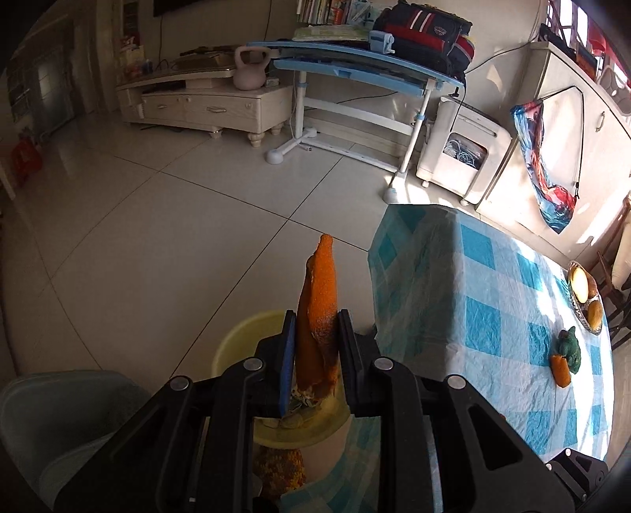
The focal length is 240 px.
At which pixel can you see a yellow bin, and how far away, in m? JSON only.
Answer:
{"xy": [237, 336], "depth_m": 0.347}

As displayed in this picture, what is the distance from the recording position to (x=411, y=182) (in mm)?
1101

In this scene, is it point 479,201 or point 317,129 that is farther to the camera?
point 317,129

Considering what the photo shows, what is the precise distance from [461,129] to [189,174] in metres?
1.236

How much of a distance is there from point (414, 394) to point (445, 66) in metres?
0.878

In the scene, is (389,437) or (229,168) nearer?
(389,437)

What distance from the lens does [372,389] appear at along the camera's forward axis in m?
0.071

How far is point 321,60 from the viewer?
0.693 meters

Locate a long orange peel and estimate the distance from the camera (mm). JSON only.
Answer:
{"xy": [318, 312], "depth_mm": 112}

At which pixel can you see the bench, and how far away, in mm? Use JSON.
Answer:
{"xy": [493, 316], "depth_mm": 202}

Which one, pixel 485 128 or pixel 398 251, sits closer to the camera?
pixel 398 251

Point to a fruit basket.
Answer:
(586, 300)

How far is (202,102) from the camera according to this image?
1.052 m

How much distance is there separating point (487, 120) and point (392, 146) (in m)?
0.594

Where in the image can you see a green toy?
(570, 349)

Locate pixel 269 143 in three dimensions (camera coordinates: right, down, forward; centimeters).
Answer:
(-24.2, -61.8, 121.6)

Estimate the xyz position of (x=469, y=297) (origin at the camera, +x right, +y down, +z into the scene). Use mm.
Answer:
(160, 42, 211)

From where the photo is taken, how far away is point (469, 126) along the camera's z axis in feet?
2.492

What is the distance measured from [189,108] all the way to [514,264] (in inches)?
62.82

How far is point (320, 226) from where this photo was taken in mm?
855

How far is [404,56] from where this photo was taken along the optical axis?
542 millimetres

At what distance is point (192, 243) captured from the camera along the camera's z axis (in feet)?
2.476
